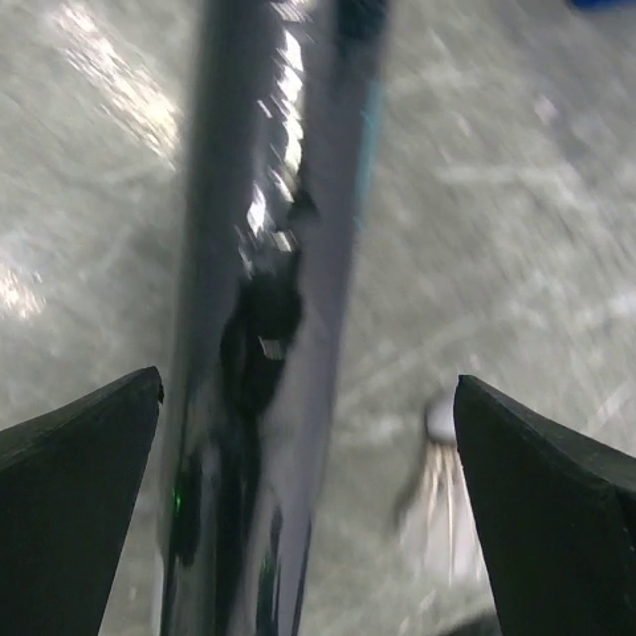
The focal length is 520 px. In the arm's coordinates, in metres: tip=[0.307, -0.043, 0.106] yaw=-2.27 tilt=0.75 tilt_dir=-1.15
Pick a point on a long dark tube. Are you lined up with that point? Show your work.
Long dark tube: at (288, 85)
Going straight down, the gripper lands at: (275, 355)
Error right in the image ≈ 0.004 m
Error up in the image ≈ 0.086 m
Image right, in the arm's axes = (cos(yaw), sin(yaw)) = (cos(-2.27), sin(-2.27)) = (-0.644, -0.765)
Image up, in the arm's axes = (-sin(yaw), cos(yaw)) = (0.765, -0.644)
Move = error right * image right + error up * image up = 0.004 * (-0.644, -0.765) + 0.086 * (0.765, -0.644) = (0.063, -0.058) m
New position = tip + move = (0.307, -0.043) + (0.063, -0.058) = (0.370, -0.101) m
Length of the move = sqrt(0.063^2 + (-0.058)^2) = 0.086 m
Lined up (within 0.02 m)? 0.086 >= 0.02, so no
